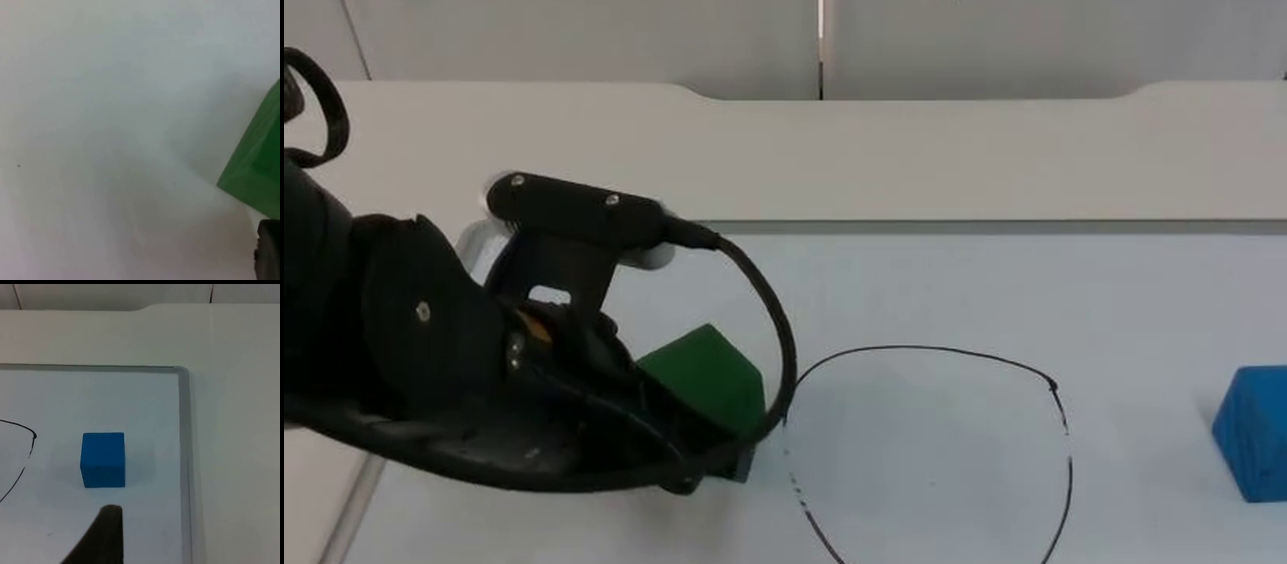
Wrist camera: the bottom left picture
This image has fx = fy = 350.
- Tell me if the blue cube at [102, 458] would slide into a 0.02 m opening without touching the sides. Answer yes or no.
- no
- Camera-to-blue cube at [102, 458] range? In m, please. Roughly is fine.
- 0.39 m
